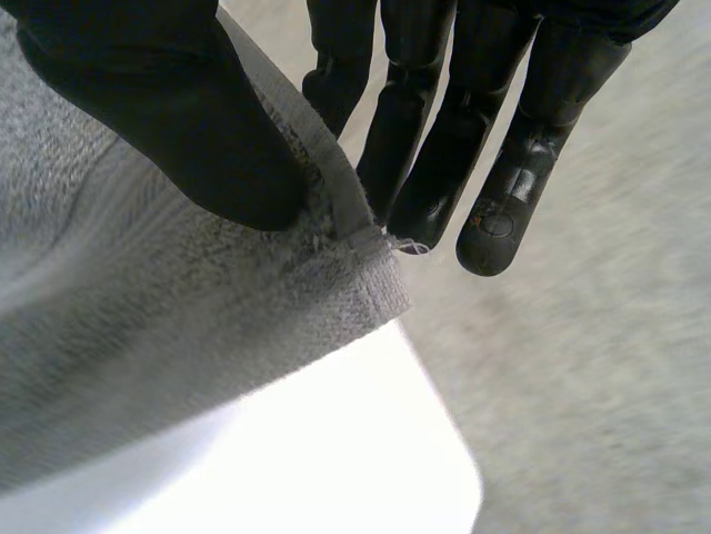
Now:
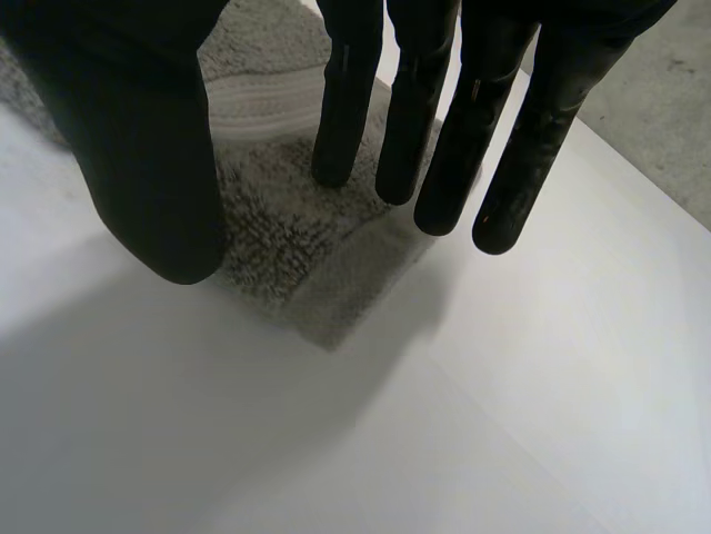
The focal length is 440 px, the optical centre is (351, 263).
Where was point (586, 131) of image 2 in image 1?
[401, 350]
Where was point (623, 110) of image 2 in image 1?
[434, 343]
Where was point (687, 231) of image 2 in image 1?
[437, 458]
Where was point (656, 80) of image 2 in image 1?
[457, 332]
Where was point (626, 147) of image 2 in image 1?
[430, 369]
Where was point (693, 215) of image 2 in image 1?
[463, 437]
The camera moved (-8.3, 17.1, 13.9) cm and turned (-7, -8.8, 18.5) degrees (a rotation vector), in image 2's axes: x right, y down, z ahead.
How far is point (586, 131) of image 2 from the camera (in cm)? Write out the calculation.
In image 1: (401, 350)
Lens distortion: small
Corrected for the turn = (401, 350) rotated by (7, 8.8, -18.5) degrees = (486, 266)
Shift in y = 266 - 131 = 135 px
Pixels from centre = 266 - 263 = 3 px
Depth = (focal length · move down - pixels from centre · move ahead) / shift = (440 · 17.1 - 3 · 13.9) / 135 = (7524 - 41.7) / 135 = 7482.3 / 135 = 55.4 cm
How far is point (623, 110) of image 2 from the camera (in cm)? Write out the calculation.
In image 1: (434, 343)
Lens distortion: small
Corrected for the turn = (434, 343) rotated by (7, 8.8, -18.5) degrees = (518, 249)
Shift in y = 249 - 110 = 139 px
Pixels from centre = 249 - 263 = -14 px
Depth = (focal length · move down - pixels from centre · move ahead) / shift = (440 · 17.1 - (-14) · 13.9) / 139 = (7524 - (-194.6)) / 139 = 7718.6 / 139 = 55.5 cm
